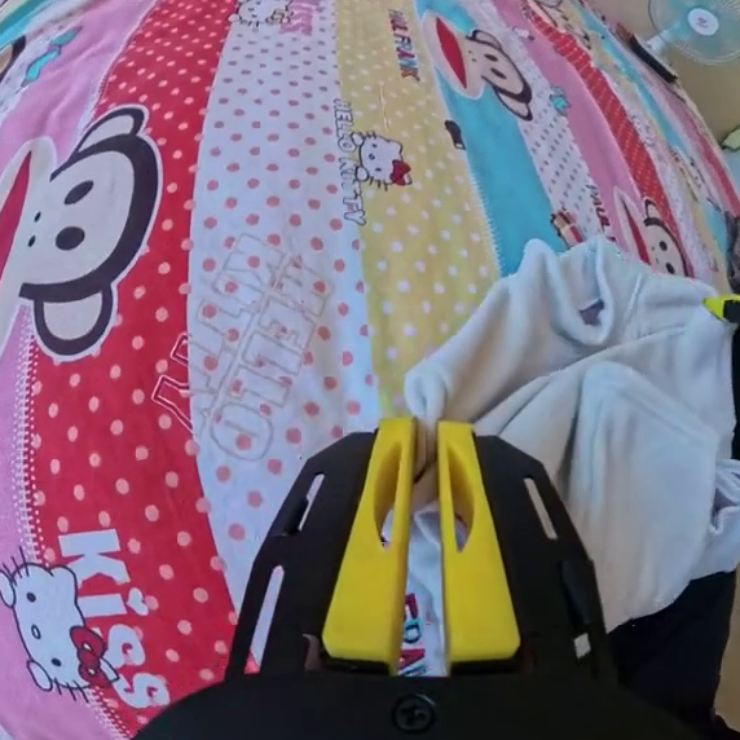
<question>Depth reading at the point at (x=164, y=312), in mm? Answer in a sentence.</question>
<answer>Looking through the camera, the point at (x=164, y=312) is about 249 mm away.</answer>
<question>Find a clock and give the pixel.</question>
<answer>This photo doesn't show any clock.</answer>
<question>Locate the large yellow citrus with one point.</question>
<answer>No large yellow citrus in view, so I can't say.</answer>
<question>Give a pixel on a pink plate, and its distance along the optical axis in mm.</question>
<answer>This photo doesn't show any pink plate.</answer>
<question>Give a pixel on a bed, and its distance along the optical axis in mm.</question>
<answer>(x=128, y=315), 242 mm</answer>
